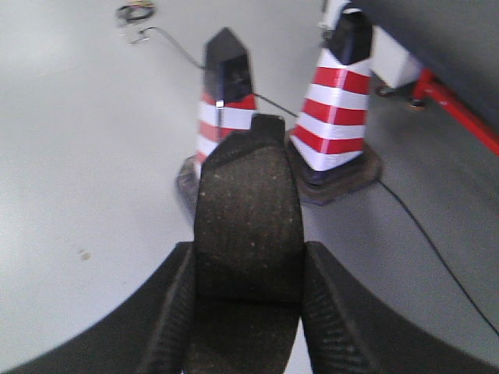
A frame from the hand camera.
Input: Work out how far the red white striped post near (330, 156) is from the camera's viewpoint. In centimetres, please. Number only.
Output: 133.3
